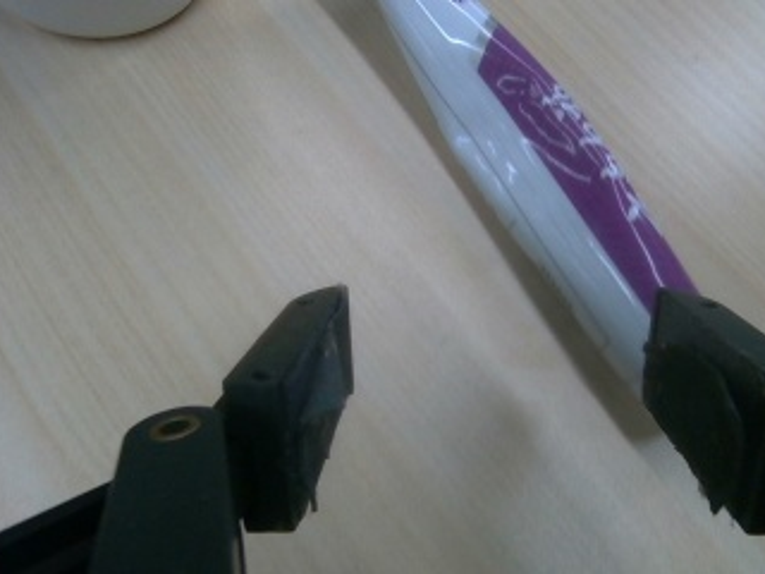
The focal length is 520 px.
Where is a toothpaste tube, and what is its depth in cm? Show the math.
Location: (534, 156)
Edges: (493, 204), (594, 133)
Apparent span = sqrt((594 - 493)**2 + (204 - 133)**2) = 123 px
Physical span ~ 3.6 cm
Depth = focal length * physical span / apparent span = 520 * 3.6 / 123 = 15.2 cm
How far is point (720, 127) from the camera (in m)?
0.201
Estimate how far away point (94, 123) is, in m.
0.160
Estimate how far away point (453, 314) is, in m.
0.157
